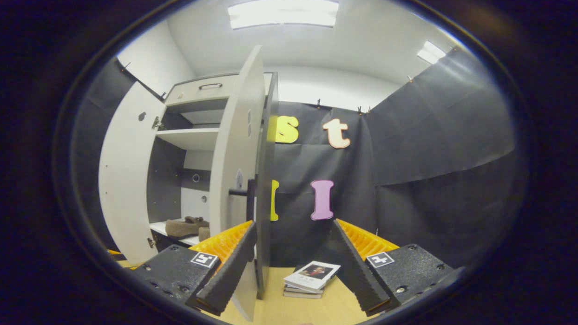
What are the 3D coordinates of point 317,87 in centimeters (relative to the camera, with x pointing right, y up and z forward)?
(34.4, 104.8, 158.8)

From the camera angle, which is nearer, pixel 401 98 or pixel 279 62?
pixel 401 98

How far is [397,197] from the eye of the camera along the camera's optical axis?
0.705 m

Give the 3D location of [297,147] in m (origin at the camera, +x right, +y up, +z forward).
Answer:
(0.054, 0.111, 0.987)

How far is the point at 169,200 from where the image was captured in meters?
0.539

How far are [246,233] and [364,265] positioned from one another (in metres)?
0.104

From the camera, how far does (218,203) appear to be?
157mm

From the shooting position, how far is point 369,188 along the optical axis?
0.887 metres

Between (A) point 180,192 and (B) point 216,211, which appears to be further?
(A) point 180,192

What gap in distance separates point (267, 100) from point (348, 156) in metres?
0.718

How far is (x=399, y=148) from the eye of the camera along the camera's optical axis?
742 mm

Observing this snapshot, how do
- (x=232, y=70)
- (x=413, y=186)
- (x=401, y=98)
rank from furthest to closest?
(x=232, y=70) > (x=401, y=98) > (x=413, y=186)

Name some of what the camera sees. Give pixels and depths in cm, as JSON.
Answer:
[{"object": "shoes", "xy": [185, 226], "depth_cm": 38.1}]

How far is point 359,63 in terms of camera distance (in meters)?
1.575

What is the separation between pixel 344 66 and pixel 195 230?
264.2 cm

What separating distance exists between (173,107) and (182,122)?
12.5 cm

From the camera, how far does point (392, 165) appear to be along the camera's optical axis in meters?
0.778

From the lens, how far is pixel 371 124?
101.7 cm
